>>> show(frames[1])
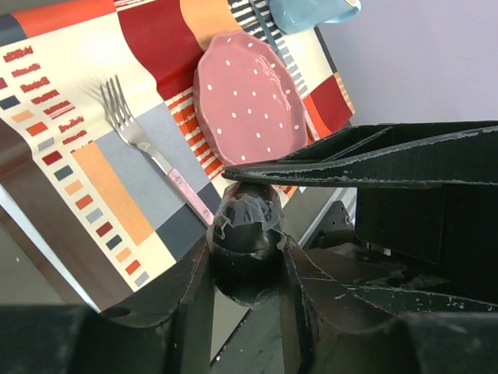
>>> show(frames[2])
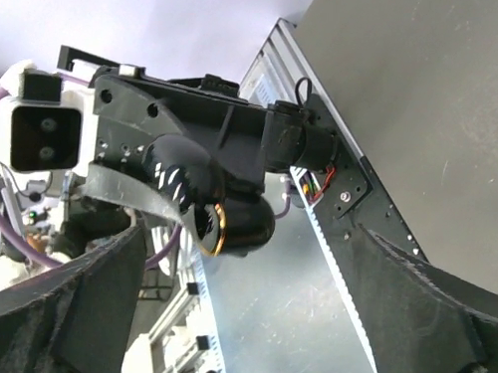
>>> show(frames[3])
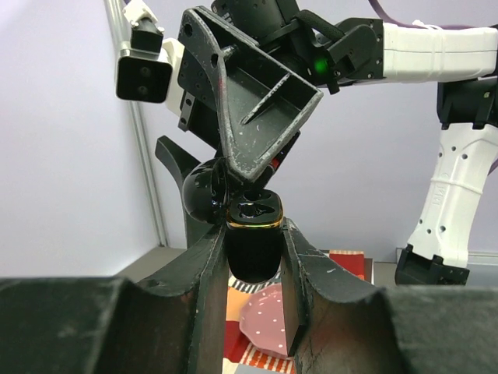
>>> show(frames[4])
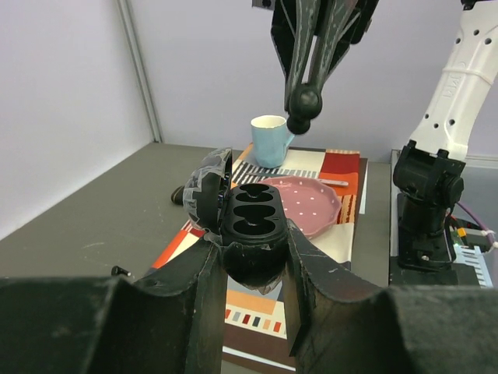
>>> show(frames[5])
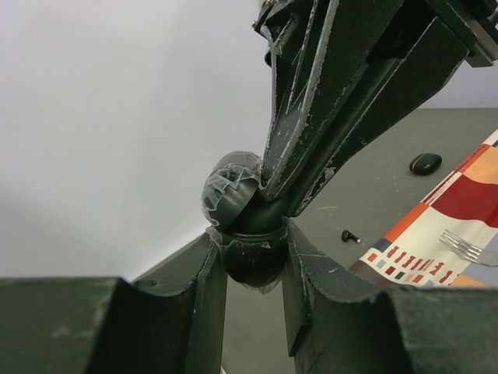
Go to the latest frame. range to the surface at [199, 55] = 649 mm
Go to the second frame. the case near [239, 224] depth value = 146 mm
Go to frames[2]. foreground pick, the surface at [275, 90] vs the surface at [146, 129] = The surface at [146, 129]
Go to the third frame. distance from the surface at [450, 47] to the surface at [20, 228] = 821 mm
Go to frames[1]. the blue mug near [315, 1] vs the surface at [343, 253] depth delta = 331 mm
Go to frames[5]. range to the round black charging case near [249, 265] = 102 mm
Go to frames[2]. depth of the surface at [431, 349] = 84 mm
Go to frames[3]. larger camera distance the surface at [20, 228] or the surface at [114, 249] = The surface at [114, 249]
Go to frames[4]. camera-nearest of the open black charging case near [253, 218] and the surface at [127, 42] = The open black charging case near [253, 218]
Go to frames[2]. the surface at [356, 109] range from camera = 531 mm
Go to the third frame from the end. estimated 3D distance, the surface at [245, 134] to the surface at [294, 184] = 674 mm
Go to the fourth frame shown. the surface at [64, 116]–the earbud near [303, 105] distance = 761 mm
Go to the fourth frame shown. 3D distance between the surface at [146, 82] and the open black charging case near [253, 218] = 925 mm
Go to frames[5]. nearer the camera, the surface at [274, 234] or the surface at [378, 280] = The surface at [274, 234]
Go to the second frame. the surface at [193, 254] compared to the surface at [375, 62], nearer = The surface at [375, 62]
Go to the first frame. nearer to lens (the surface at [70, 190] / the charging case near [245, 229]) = The charging case near [245, 229]
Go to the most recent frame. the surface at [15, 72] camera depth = 516 mm
